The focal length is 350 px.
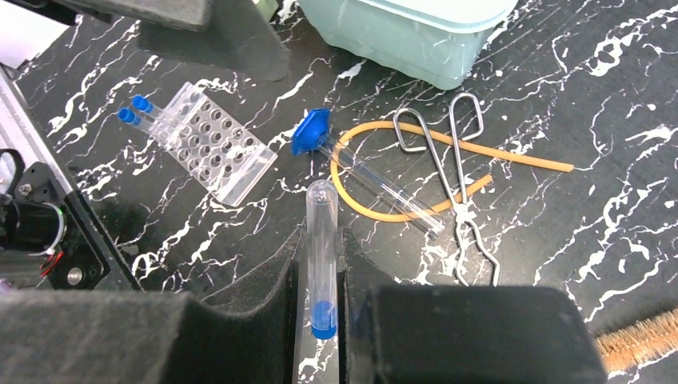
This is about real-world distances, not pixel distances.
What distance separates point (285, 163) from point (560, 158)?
27.7 cm

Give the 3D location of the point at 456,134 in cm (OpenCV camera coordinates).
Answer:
(11.5, -6.1, 34.1)

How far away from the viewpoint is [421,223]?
33.9cm

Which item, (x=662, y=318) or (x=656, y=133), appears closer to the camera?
(x=662, y=318)

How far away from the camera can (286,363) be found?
0.080 m

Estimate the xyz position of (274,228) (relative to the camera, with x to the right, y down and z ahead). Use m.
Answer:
(-0.070, 0.035, 0.375)

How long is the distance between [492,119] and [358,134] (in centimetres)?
13.6

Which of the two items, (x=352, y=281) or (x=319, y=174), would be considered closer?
(x=352, y=281)

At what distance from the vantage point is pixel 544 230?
316mm

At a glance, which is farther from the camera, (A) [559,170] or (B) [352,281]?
(A) [559,170]

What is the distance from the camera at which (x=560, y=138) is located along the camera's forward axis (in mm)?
328

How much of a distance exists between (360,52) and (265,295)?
34.6 cm

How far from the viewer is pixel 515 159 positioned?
0.329 metres

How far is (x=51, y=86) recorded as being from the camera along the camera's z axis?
0.494m

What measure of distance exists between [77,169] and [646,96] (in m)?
0.647

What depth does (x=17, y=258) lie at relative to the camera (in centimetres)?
42.8

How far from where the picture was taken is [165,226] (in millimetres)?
405
